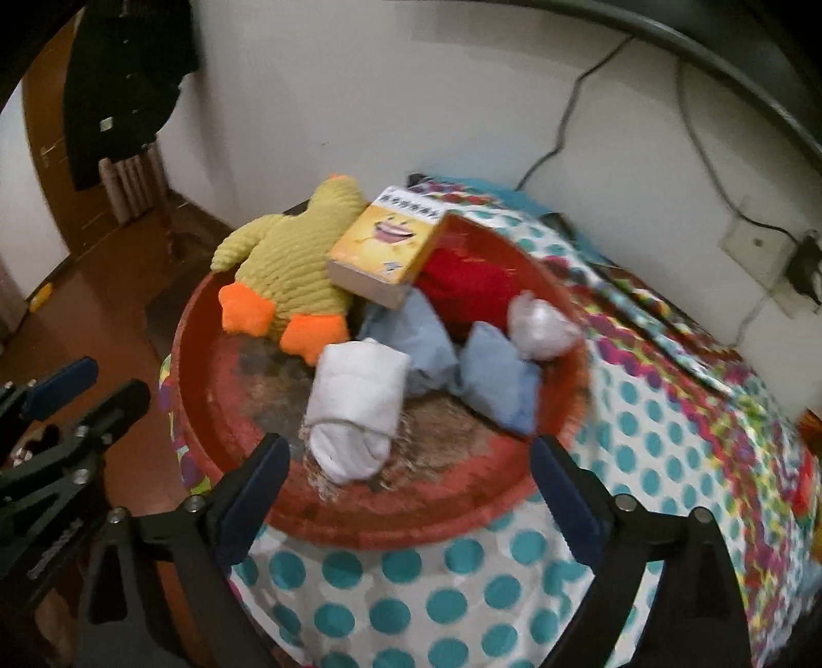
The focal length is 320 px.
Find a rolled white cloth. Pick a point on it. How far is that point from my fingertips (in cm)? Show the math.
Where the fingertips would meet: at (412, 436), depth ≈ 12.9 cm
Rolled white cloth: at (355, 406), depth ≈ 16.5 cm
Forward = object depth - fingertip depth = 16.5 - 12.9 = 3.6 cm
Right of the fingertips ≈ -3.0 cm
Down from the fingertips ≈ -0.6 cm
Distance = √(forward² + right² + down²) = √(3.6² + (-3.0)² + (-0.6)²) = 4.7 cm
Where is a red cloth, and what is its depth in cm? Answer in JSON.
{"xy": [463, 288], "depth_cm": 22.3}
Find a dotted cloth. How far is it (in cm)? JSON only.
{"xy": [668, 437], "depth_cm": 21.4}
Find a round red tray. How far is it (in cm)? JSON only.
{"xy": [360, 514], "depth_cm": 17.5}
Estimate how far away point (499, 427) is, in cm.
21.8
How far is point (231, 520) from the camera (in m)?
0.06
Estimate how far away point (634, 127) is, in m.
0.24
